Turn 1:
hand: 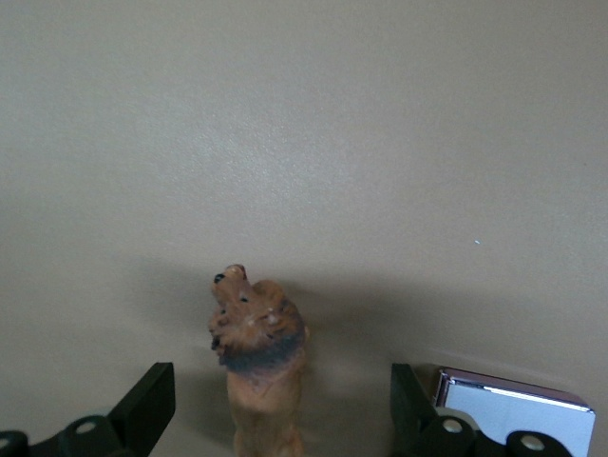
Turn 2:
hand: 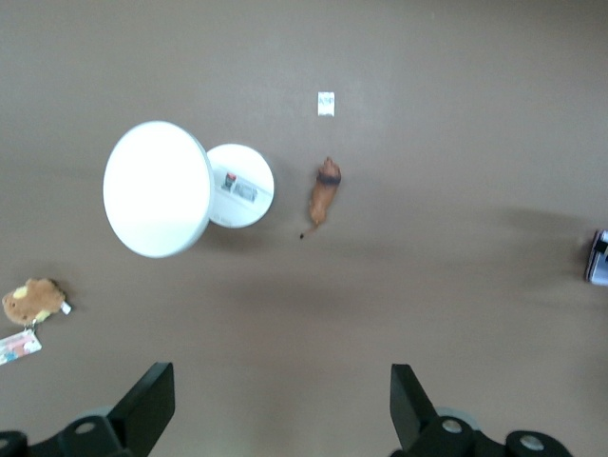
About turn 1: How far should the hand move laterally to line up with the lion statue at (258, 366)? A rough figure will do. 8 mm left
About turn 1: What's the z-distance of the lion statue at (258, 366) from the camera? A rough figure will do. 138 mm
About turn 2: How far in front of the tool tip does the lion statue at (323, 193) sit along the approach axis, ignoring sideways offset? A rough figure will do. 373 mm
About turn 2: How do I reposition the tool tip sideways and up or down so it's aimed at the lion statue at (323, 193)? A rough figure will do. 33 mm right / 85 mm up
